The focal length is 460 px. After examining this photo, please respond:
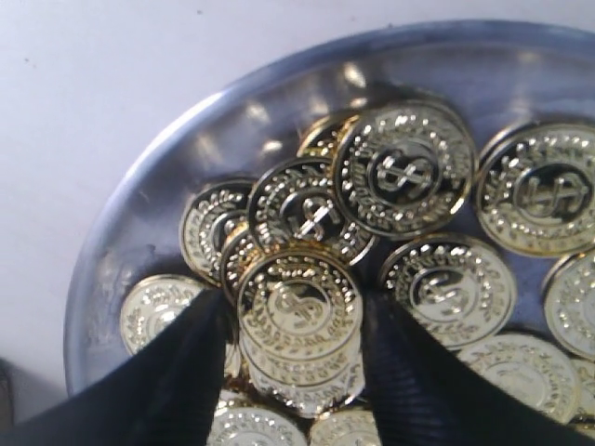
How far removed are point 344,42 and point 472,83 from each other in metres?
0.03

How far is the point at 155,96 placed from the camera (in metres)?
0.11

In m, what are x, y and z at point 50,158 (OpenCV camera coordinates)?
(-0.065, -0.012, 0.123)

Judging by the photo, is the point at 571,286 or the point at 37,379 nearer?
the point at 571,286

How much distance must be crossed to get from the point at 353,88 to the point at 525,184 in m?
0.04

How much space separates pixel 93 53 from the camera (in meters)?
0.11

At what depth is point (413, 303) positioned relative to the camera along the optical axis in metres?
0.12

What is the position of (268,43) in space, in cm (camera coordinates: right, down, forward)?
(-0.6, -3.7, 10.6)

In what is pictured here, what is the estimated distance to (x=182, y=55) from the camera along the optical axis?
0.360ft

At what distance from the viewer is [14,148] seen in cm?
12.3

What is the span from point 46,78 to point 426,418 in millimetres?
114

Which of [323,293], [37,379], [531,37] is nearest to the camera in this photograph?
[531,37]

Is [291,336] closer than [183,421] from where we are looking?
No

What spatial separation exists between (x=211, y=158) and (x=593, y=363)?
11.2 cm

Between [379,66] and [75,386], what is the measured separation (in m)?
0.13

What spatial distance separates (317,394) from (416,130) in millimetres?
76

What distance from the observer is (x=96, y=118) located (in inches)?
4.63

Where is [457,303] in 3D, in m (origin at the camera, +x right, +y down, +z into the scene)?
(0.041, 0.026, 0.117)

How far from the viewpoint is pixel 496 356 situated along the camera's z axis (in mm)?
121

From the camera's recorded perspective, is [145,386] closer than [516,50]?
Yes

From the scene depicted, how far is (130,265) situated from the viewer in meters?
0.12

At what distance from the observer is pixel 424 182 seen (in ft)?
0.35

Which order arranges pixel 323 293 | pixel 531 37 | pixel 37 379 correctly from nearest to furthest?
pixel 531 37 → pixel 323 293 → pixel 37 379
